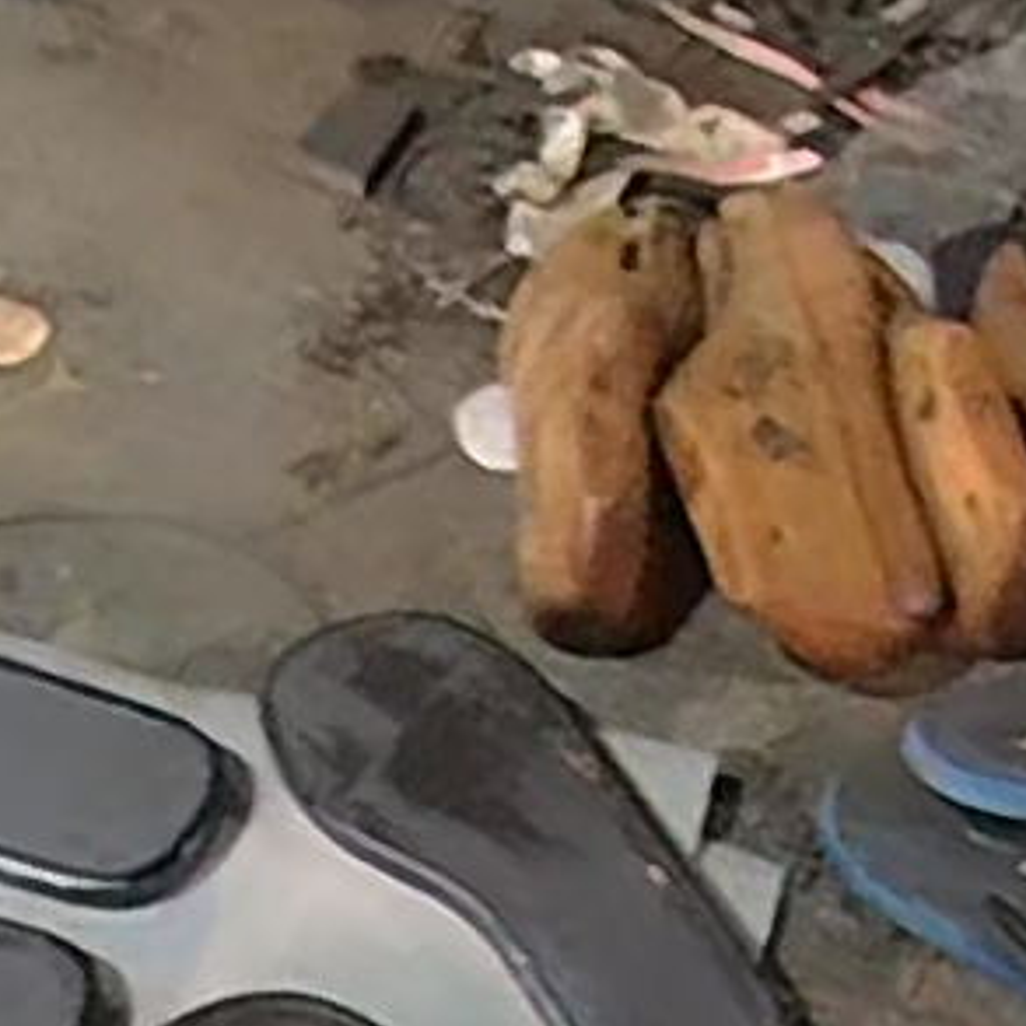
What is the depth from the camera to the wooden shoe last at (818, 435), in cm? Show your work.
Edges: (748, 191), (831, 680)
Real span across the view: about 19.8 cm
Span in the image = sqrt((831 - 748)^2 + (680 - 191)^2) = 496 px
Focal length: about 1980 px
Depth = focal length * real span / span in the image = 1980 * 19.8 / 496 = 79.0 cm
